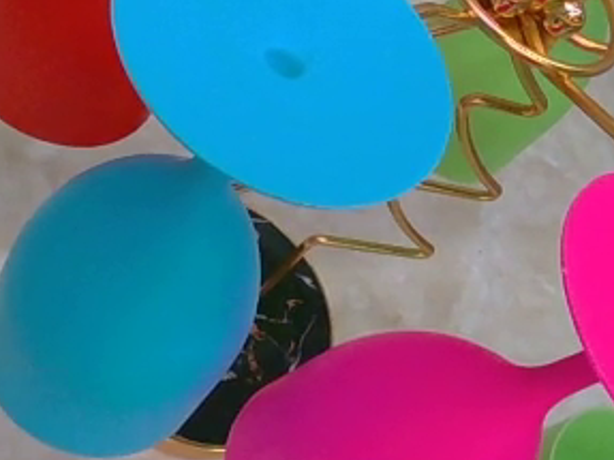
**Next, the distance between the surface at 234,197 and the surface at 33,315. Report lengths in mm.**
I get 66 millimetres.

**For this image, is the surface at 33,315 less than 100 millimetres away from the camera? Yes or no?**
No

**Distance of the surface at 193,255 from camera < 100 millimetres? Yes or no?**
No

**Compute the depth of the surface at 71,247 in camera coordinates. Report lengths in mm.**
221 millimetres or so.

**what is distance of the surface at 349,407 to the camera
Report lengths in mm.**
Close to 258 millimetres.

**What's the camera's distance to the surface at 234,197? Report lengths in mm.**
That's 222 millimetres.

